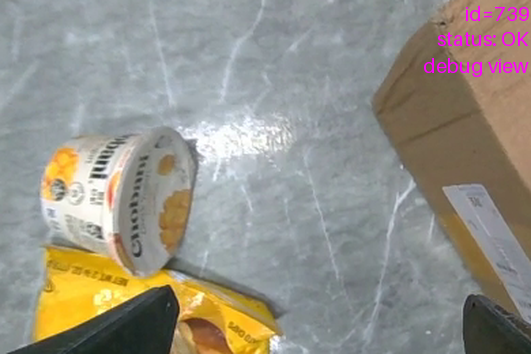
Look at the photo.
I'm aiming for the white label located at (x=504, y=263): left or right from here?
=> Right
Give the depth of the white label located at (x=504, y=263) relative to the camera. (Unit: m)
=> 0.300 m
